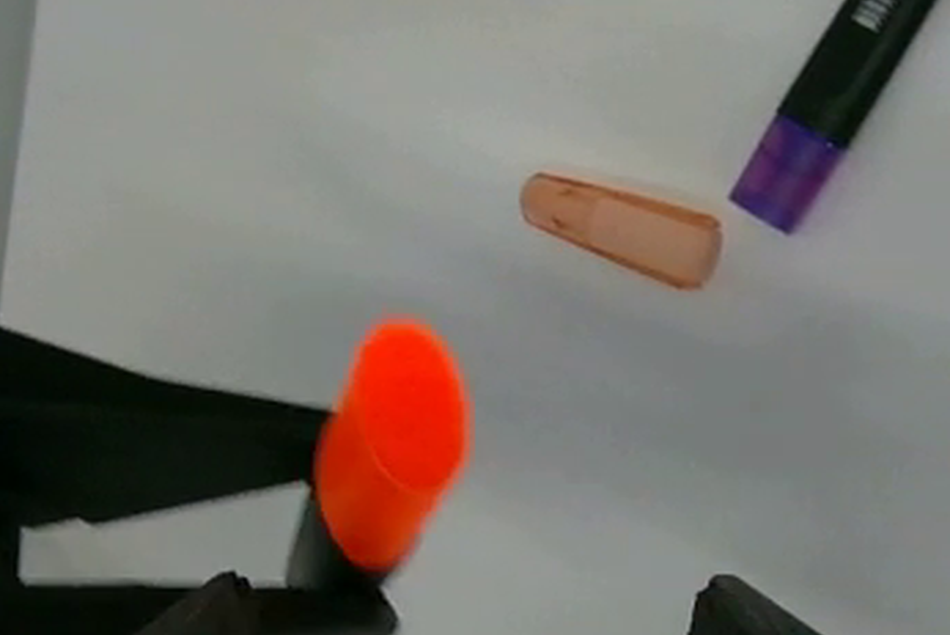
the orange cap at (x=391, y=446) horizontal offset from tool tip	1.1 cm left.
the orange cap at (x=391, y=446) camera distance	14.8 cm.
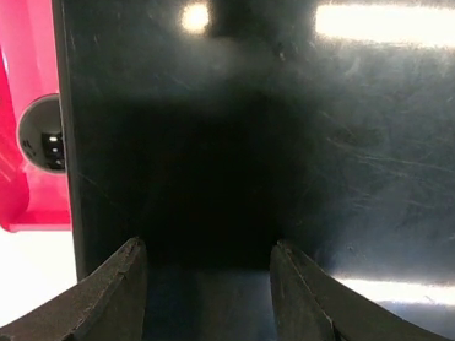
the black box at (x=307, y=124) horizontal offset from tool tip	2.9 cm right.
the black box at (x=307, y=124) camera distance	13.9 cm.
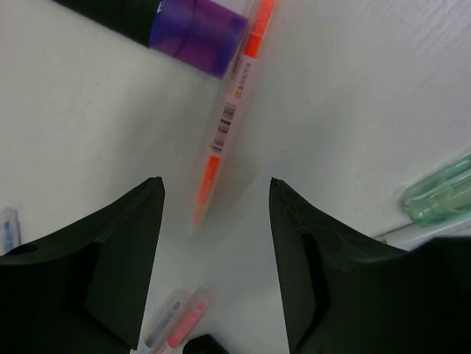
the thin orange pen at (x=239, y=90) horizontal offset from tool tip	1.2 cm right.
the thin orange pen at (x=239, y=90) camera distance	15.2 cm.
